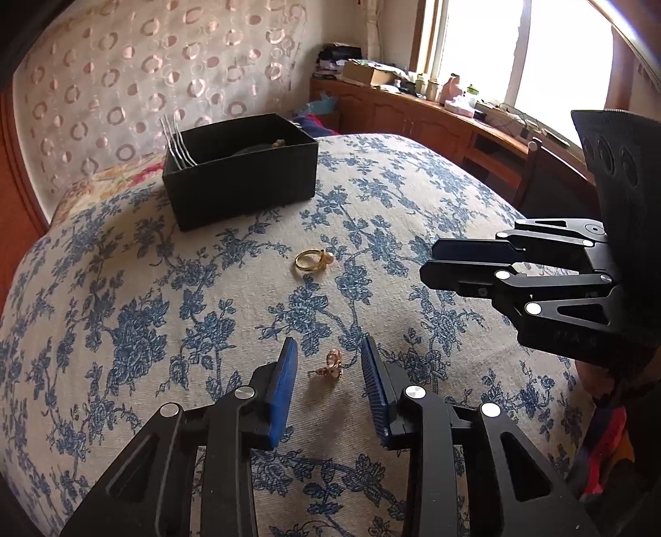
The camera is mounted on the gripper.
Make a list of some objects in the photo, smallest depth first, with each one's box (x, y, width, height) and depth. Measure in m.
gold ring: [295, 249, 40, 23], 0.173 m
black box: [163, 114, 155, 117], 0.175 m
silver fork: [160, 114, 37, 56], 0.202 m
pink bottle: [438, 73, 25, 32], 1.059 m
wooden cabinet: [410, 112, 61, 53], 1.076 m
wooden cabinet: [371, 100, 39, 35], 1.326 m
cardboard box: [342, 61, 53, 25], 1.356 m
wooden cabinet: [310, 80, 63, 54], 1.490 m

